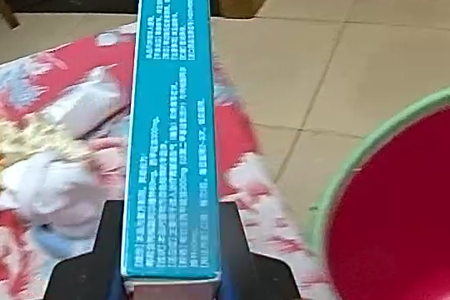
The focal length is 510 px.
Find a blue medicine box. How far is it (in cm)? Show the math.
Pixel: (172, 219)
Edges: (128, 154), (214, 154)
Span in the image = 214 - 128 = 86 px
Real span ~ 1.8 cm
Distance = focal length * real span / span in the image = 510 * 1.8 / 86 = 10.7 cm
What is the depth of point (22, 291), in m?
0.280
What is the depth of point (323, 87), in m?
1.253
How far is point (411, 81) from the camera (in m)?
1.187
